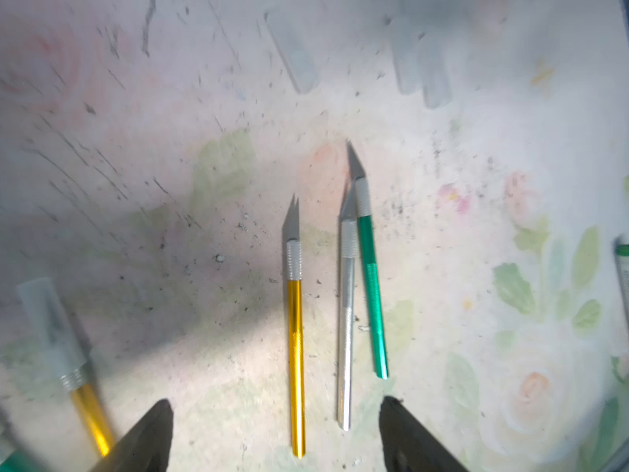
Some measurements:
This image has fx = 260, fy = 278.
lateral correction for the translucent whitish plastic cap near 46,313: left
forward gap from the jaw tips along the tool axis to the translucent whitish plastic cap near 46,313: 2.9 cm
